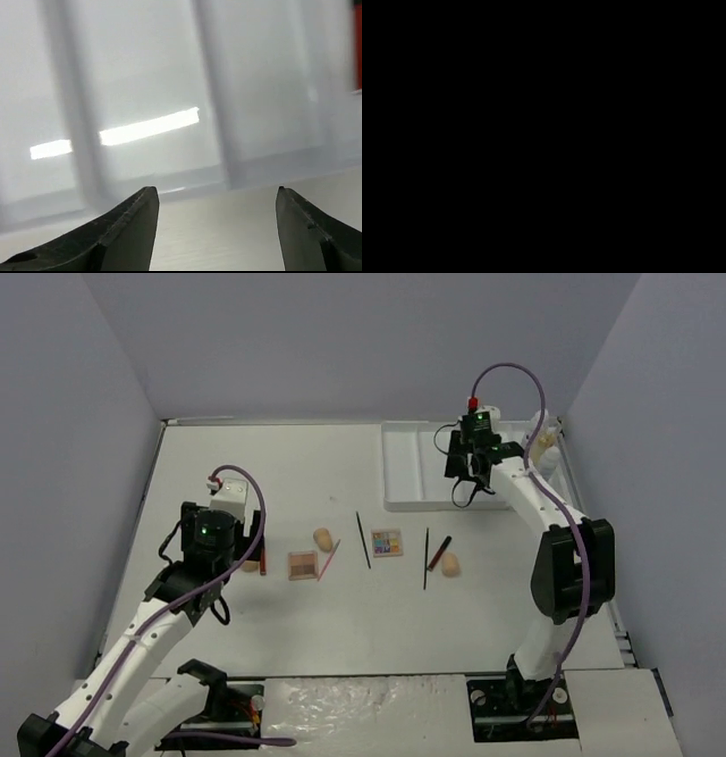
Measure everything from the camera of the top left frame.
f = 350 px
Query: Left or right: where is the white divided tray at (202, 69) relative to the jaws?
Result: Left
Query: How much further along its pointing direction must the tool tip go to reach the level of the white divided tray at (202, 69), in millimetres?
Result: 135 mm
